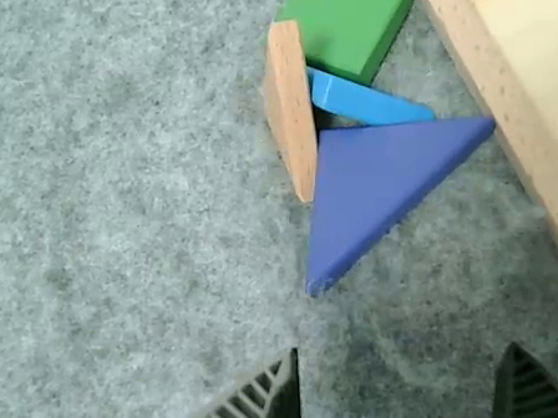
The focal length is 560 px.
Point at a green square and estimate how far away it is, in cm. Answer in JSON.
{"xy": [349, 19], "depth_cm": 15.1}
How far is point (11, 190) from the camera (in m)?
0.17
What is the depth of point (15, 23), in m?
0.19
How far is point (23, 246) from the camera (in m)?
0.17
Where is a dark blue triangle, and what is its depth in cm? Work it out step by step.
Pixel: (380, 182)
Edges: (327, 129), (407, 213)
Apparent size = √((407 - 327)² + (213 - 129)²) = 116 px
Physical size ≈ 3.0 cm
Distance = focal length × physical size / apparent size = 560 × 3.0 / 116 = 14.5 cm
